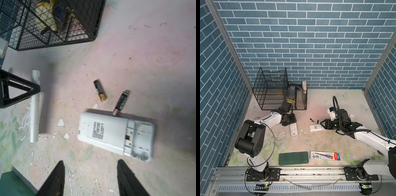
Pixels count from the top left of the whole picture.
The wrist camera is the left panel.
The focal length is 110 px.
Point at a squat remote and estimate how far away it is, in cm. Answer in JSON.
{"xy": [102, 130], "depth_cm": 19.0}
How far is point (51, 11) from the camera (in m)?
0.27
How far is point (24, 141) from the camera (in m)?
0.33
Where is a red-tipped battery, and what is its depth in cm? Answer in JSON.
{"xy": [120, 102], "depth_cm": 19.2}
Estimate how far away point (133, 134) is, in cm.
16.8
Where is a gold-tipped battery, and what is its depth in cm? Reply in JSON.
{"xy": [99, 91], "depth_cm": 21.7}
